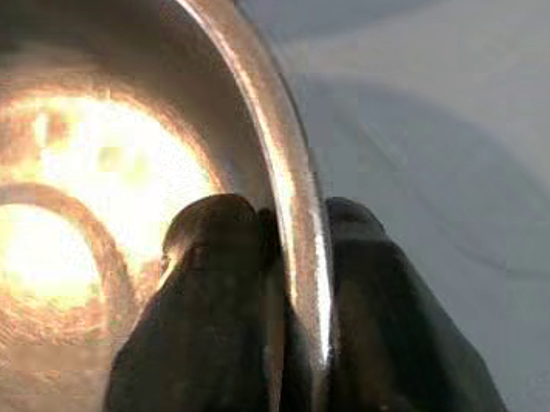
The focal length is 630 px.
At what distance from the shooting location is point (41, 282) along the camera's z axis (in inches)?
5.13

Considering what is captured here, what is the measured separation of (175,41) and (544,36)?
0.264 ft

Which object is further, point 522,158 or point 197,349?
point 522,158

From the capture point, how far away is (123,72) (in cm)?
12.8

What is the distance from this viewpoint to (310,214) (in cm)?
7.5

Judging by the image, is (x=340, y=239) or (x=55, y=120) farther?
(x=55, y=120)

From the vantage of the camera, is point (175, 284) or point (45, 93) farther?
point (45, 93)

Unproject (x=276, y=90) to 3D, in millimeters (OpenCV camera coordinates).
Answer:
(0, -15, 83)

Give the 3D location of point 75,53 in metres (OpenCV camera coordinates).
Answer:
(-0.043, -0.033, 0.131)

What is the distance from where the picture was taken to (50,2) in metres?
0.123

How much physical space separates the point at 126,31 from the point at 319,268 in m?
0.068

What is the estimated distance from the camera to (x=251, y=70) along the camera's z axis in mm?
85

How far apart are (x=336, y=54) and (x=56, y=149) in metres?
0.074

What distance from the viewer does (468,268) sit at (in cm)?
12.3

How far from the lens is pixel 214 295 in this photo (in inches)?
2.60

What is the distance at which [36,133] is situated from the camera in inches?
5.63

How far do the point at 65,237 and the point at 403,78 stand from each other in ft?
0.277

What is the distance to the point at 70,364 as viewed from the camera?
0.120m

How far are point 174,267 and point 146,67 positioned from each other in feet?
0.194

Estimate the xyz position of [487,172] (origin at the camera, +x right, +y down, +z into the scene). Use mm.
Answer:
(42, -7, 129)
